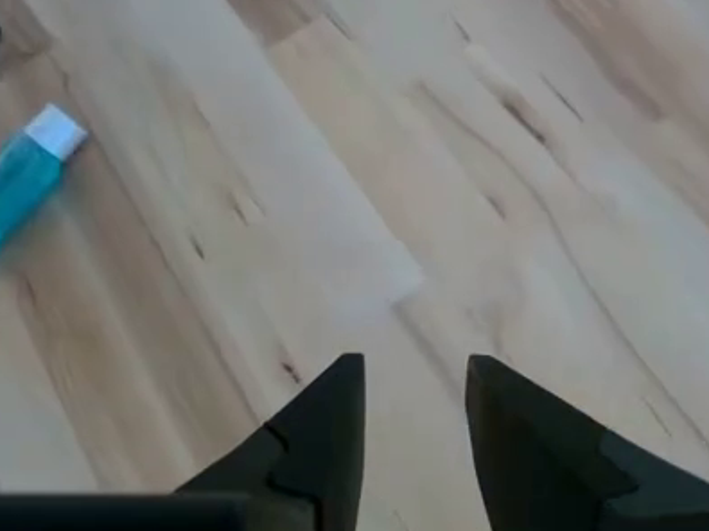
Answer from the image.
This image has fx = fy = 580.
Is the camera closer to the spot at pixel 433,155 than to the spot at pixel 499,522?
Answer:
no
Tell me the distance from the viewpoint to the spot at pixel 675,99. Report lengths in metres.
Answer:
0.264 m
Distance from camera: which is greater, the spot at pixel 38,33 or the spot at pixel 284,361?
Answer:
the spot at pixel 38,33
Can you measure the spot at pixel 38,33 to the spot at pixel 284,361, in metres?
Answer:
0.243 m
